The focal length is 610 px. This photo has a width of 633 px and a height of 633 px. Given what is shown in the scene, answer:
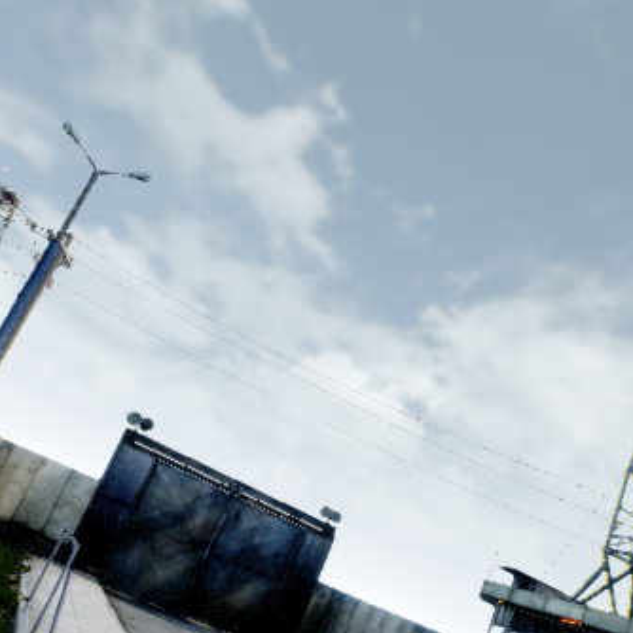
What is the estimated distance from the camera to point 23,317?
1750cm

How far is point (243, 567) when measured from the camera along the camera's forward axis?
2604cm

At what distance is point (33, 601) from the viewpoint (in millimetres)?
14539

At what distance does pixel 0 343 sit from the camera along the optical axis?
41.4 feet

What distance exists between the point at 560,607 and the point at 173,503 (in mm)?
18477

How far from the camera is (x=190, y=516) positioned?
2553cm

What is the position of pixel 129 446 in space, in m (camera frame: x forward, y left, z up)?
(25.10, 8.00, -5.70)

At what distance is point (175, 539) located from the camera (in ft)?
82.3

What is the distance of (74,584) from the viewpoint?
19.5m

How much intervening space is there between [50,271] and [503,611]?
26.6 meters

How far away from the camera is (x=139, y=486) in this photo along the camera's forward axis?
24880 millimetres

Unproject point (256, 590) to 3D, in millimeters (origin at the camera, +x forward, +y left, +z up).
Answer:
(25984, 2753, -12678)

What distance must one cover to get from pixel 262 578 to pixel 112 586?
669 centimetres

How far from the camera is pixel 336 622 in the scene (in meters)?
25.7

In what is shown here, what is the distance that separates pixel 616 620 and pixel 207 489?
18413 mm

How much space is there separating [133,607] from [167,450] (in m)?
7.01

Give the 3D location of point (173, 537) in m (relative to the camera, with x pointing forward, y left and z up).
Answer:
(25.06, 6.28, -9.77)
